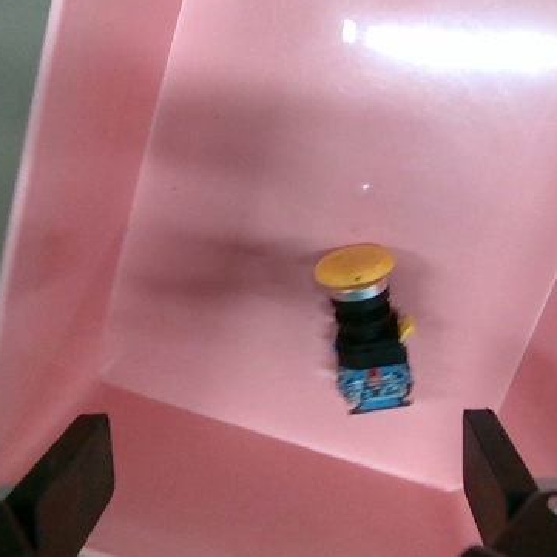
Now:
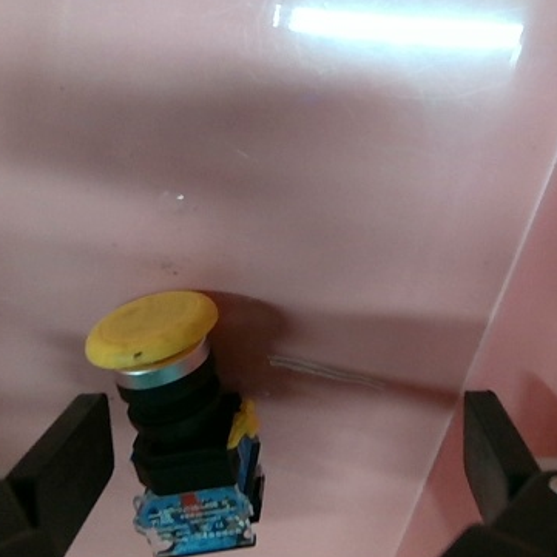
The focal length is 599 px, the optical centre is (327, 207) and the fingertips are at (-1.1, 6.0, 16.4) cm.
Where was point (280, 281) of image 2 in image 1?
[426, 240]
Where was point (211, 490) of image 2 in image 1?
[387, 367]
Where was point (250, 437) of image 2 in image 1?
[410, 336]
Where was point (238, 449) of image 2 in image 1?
[404, 342]
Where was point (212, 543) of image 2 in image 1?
[384, 403]
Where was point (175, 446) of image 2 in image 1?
[369, 339]
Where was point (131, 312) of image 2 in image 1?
[337, 258]
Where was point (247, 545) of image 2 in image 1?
[406, 404]
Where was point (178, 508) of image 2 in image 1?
[365, 379]
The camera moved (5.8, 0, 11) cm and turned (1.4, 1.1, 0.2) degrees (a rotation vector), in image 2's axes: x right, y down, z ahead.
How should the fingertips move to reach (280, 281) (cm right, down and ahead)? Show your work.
In image 1: (426, 240)
Lens distortion: small
With the camera's turn undone = (426, 240) rotated by (-1.4, -1.1, -0.2) degrees = (415, 254)
Shift in x = 415 - 280 = 135 px
Pixels from centre = 415 - 327 = 88 px
Depth = (focal length * move right - pixels from centre * move ahead) / shift = (599 * 5.8 - 88 * 11) / 135 = (3474.2 - 968) / 135 = 2506.2 / 135 = 18.6 cm
Right of the camera = (x - centre x) * depth / focal length = (280 - 327) * 18.6 / 599 = -1.5 cm
Down from the camera = (y - centre y) * depth / focal length = (281 - 207) * 18.6 / 599 = 2.3 cm
From the fingertips = (right, down, depth) - fingertips = (-1.5, 2.3, 18.6) - (-1.1, 6.0, 16.4) = (-0.4, -3.7, 2.2) cm
If I closed now, would that point be between the fingertips? no
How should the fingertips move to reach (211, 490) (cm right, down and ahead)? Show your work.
In image 1: (387, 367)
Lens distortion: small
With the camera's turn undone = (387, 367) rotated by (-1.4, -1.1, -0.2) degrees = (376, 382)
Shift in x = 376 - 211 = 165 px
Pixels from centre = 376 - 327 = 49 px
Depth = (focal length * move right - pixels from centre * move ahead) / shift = (599 * 5.8 - 49 * 11) / 165 = (3474.2 - 539) / 165 = 2935.2 / 165 = 17.8 cm
Right of the camera = (x - centre x) * depth / focal length = (211 - 327) * 17.8 / 599 = -3.4 cm
Down from the camera = (y - centre y) * depth / focal length = (490 - 207) * 17.8 / 599 = 8.4 cm
From the fingertips = (right, down, depth) - fingertips = (-3.4, 8.4, 17.8) - (-1.1, 6.0, 16.4) = (-2.3, 2.4, 1.4) cm
If I closed now, would that point be between the fingertips? no
